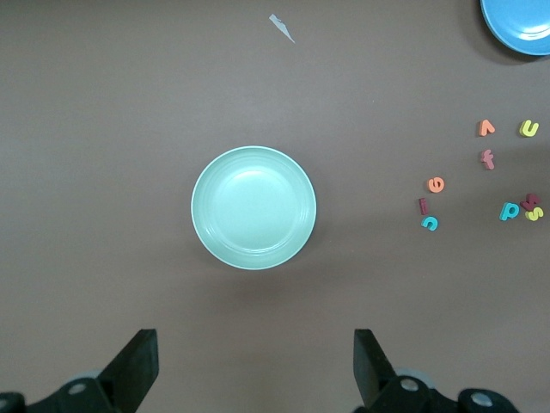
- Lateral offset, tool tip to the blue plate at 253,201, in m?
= left 0.031
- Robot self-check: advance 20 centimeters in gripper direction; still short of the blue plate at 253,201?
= yes
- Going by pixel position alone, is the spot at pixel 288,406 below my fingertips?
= yes
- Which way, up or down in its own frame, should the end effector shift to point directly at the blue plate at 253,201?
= up
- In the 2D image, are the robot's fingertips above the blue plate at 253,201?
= no
